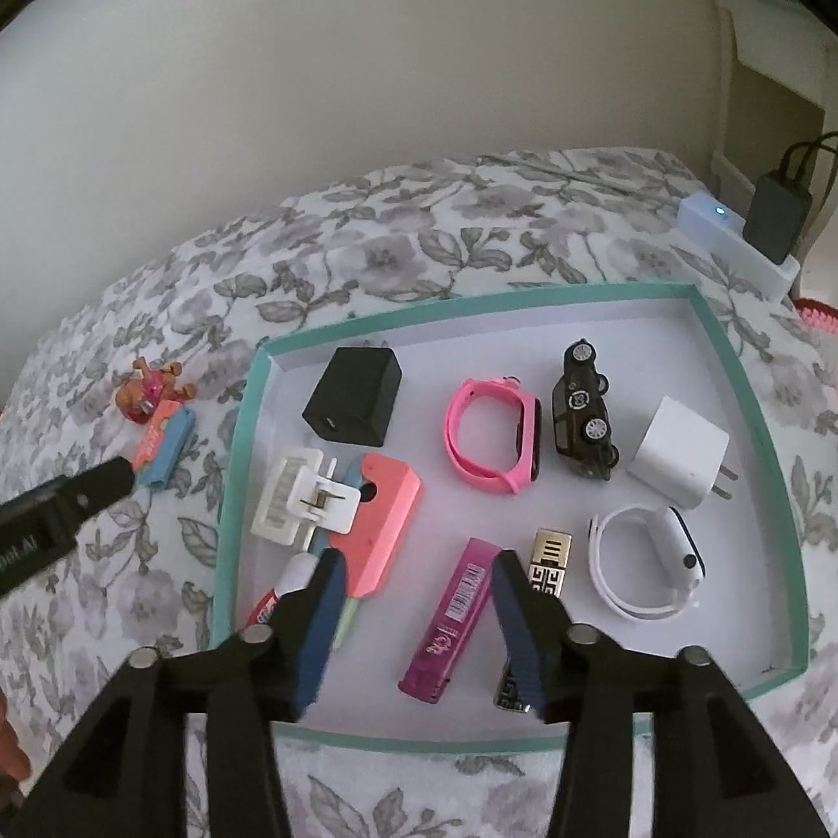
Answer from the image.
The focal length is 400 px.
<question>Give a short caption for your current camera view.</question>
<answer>Tray of small odds and ends</answer>
<question>Depth estimate for the white watch at (646, 560), please.</question>
<answer>16.2 centimetres</answer>
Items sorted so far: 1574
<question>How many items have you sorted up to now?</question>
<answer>1574 items</answer>
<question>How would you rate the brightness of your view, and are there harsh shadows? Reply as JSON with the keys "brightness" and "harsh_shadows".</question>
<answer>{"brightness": "somewhat dim", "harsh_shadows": false}</answer>
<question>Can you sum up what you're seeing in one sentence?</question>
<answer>I see a shallow tray of small items, including chargers, wristbands and a toy car, resting on a floral cloth, with my dark gripper in the foreground.</answer>
<question>Can you tell whether the black charger at (354, 398) is broader than 10 centimetres?</question>
<answer>Nope</answer>
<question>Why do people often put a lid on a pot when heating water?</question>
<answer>A lid traps heat, so the water boils sooner and uses less energy.</answer>
